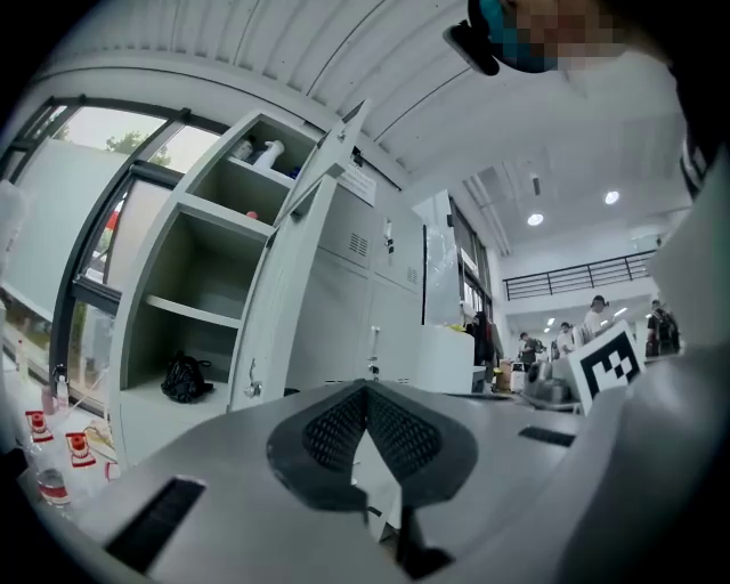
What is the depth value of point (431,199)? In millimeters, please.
Approx. 2132 mm
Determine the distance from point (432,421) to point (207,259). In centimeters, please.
Approx. 86 cm
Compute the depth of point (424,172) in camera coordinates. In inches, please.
Approx. 55 in
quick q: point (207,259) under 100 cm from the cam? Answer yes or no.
Yes
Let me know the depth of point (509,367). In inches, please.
Approx. 128 in
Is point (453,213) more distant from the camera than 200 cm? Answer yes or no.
Yes
